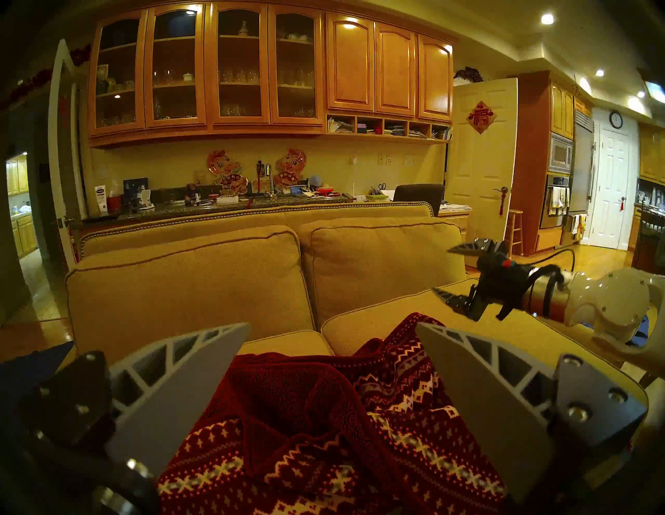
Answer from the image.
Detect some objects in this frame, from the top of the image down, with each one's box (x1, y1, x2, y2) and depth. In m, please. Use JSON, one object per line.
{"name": "wooden wall cabinet", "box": [143, 4, 206, 128], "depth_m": 1.451}
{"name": "wooden wall cabinet", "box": [268, 4, 325, 126], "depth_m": 1.652}
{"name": "wooden wall cabinet", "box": [326, 12, 375, 112], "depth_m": 1.762}
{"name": "wooden wall cabinet", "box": [375, 22, 416, 117], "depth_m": 1.939}
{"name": "wooden wall cabinet", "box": [418, 34, 454, 122], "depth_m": 2.122}
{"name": "white door", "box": [444, 78, 517, 242], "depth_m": 2.484}
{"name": "wooden wall cabinet", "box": [550, 82, 574, 139], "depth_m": 2.511}
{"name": "red door decoration", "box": [468, 101, 496, 134], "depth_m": 2.347}
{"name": "microwave", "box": [548, 132, 573, 174], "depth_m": 2.709}
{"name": "black chair", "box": [393, 184, 444, 217], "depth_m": 1.699}
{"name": "beige couch", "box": [66, 203, 647, 403], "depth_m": 0.753}
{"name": "wooden stool", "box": [507, 209, 524, 259], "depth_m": 2.863}
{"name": "red patterned blanket", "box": [158, 313, 506, 515], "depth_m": 0.272}

